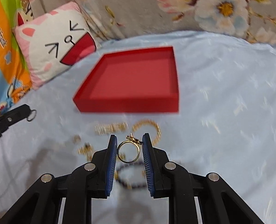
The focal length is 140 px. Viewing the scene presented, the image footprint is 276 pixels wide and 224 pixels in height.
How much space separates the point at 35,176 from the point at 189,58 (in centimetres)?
54.1

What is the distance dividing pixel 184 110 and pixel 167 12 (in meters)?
0.414

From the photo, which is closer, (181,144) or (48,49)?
(181,144)

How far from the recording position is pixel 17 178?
0.230 metres

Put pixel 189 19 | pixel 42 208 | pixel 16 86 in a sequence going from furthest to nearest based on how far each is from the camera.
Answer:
1. pixel 16 86
2. pixel 189 19
3. pixel 42 208

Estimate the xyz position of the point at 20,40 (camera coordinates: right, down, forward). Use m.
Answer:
(-0.534, -0.322, 0.427)

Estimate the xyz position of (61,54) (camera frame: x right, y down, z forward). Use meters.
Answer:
(-0.317, -0.237, 0.502)

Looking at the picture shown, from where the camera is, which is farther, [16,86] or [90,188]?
[16,86]

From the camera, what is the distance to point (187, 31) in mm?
483

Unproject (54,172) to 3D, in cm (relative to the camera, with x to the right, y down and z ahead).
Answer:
(-16.9, 12.9, 24.0)

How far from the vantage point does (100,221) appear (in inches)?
6.76

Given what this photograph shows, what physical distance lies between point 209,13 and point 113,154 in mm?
570

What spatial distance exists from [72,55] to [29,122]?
13.18 inches

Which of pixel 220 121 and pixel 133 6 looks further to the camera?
pixel 133 6

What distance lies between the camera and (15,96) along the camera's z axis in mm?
471

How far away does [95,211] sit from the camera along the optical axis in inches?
7.27

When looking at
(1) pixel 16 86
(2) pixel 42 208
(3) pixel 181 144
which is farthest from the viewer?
(1) pixel 16 86

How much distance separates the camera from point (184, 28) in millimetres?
491

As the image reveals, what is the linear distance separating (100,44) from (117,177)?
25.04 inches

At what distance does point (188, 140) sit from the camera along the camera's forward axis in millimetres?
248

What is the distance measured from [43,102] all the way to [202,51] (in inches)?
22.54

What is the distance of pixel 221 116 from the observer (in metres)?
0.264

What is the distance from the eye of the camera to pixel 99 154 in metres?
0.092
